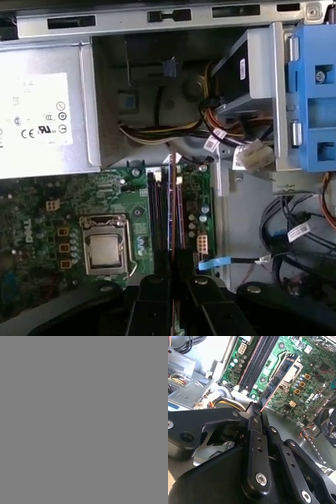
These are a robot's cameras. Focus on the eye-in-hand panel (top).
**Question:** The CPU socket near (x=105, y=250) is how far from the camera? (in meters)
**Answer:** Depth: 0.327 meters.

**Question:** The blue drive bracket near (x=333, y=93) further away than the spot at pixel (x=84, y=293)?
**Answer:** Yes.

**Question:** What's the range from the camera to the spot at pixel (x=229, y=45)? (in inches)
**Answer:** 8.9 inches from the camera.

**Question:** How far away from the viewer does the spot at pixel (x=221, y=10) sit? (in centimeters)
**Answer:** Maybe 17.1 centimeters.

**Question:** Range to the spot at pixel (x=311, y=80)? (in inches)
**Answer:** Depth: 6.9 inches.

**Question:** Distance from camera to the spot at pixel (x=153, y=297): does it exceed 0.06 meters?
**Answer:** Yes.

